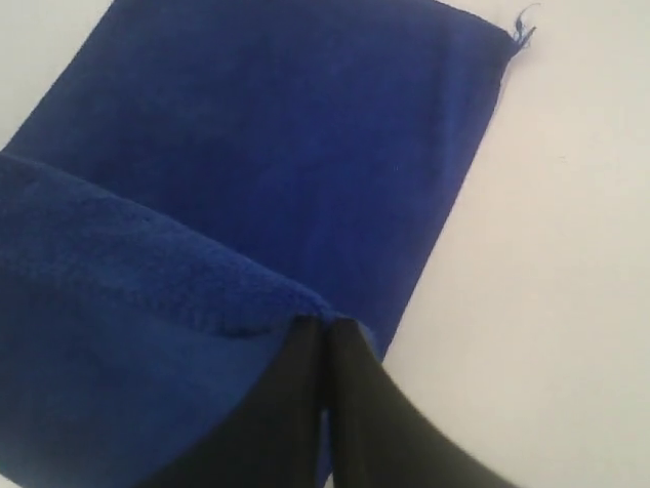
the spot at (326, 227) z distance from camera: 12.3 in
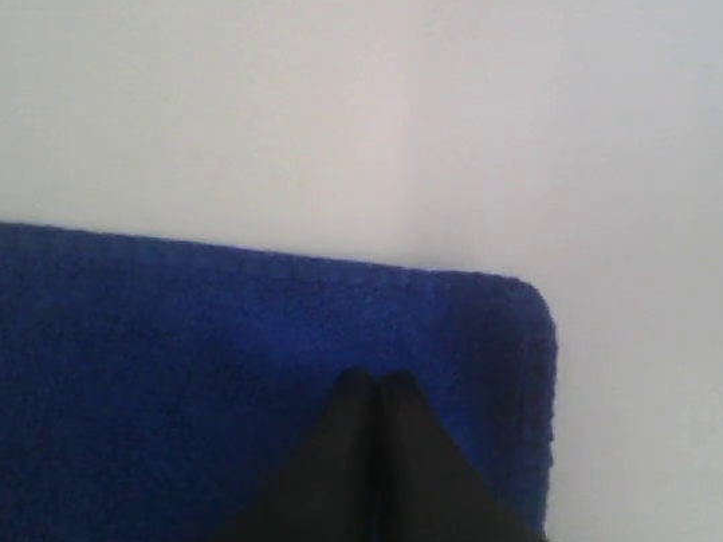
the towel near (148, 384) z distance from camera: 4.6 in
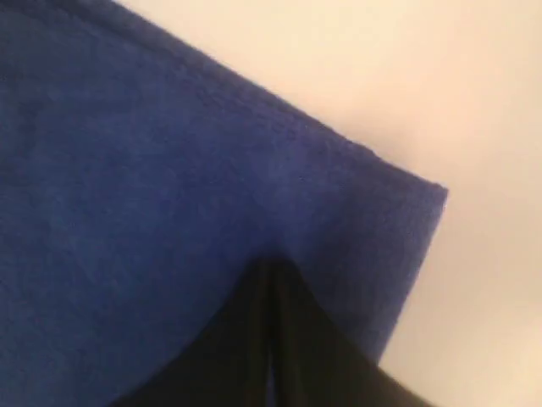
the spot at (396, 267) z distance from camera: 5.1 in
